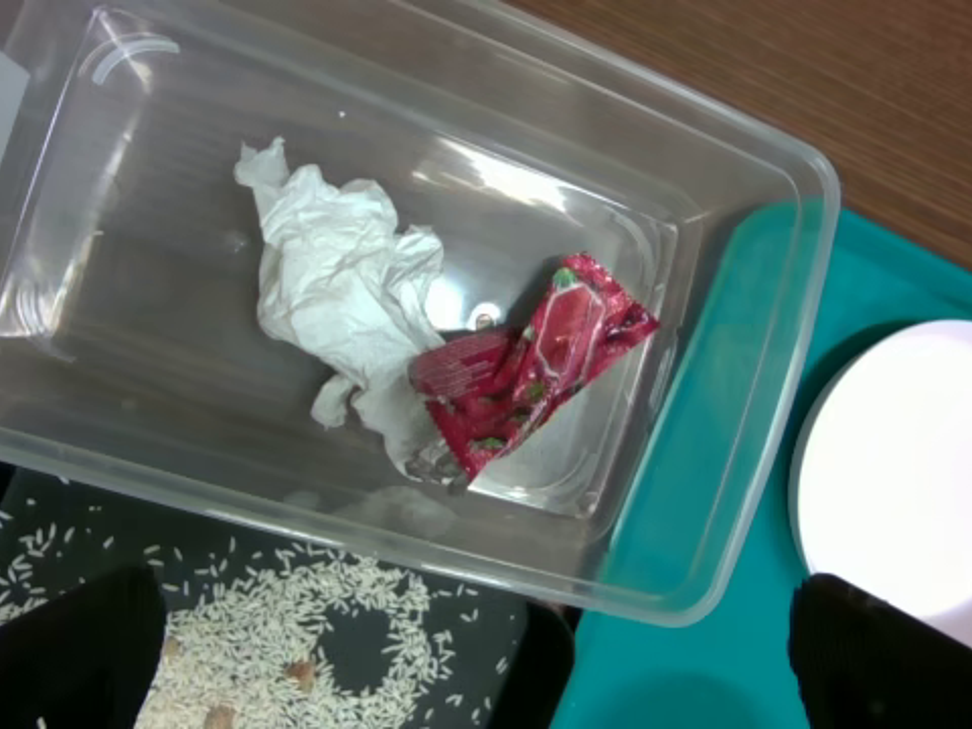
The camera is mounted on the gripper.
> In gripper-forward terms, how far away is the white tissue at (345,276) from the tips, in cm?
Approx. 18.0 cm.
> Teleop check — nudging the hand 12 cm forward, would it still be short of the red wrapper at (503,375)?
yep
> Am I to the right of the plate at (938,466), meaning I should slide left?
nope
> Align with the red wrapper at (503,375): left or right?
I'm going with right.
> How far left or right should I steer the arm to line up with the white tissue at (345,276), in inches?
Roughly 2.1 in to the left for the white tissue at (345,276).
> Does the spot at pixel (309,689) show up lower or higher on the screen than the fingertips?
In the image, the spot at pixel (309,689) appears lower than the fingertips.
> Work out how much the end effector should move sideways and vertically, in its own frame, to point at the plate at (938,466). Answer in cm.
The alignment correction needed for the plate at (938,466) in the gripper's own frame is 26.4 cm to the right and 14.4 cm down.
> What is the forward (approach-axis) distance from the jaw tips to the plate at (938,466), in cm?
Approximately 24.1 cm.
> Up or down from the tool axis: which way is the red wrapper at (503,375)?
In the gripper frame, pointing straight at the red wrapper at (503,375) requires the gripper to move down.
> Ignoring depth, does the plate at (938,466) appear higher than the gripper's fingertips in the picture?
Yep.
